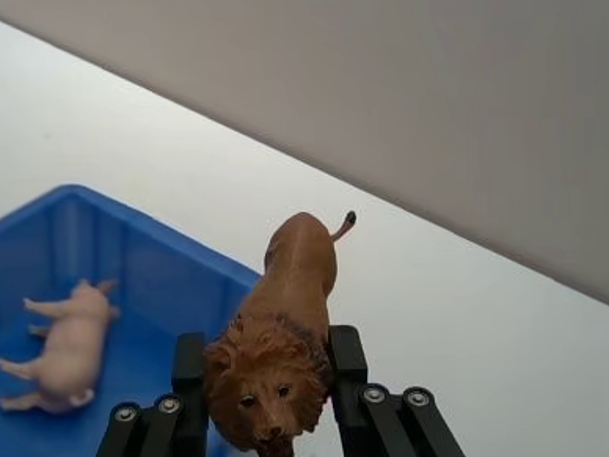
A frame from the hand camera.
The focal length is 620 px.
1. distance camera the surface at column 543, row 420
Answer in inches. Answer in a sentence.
Measured from the camera, the surface at column 543, row 420 is 15.6 in away.
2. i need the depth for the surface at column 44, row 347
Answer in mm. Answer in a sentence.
The estimated depth of the surface at column 44, row 347 from the camera is 352 mm.
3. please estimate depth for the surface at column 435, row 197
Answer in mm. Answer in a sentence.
Measured from the camera, the surface at column 435, row 197 is 542 mm away.
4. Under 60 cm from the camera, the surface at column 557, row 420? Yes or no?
Yes
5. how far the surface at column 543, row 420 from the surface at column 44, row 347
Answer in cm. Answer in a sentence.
A straight line from the surface at column 543, row 420 to the surface at column 44, row 347 would be 30.3 cm long.
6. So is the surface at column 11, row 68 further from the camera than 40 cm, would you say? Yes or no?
Yes
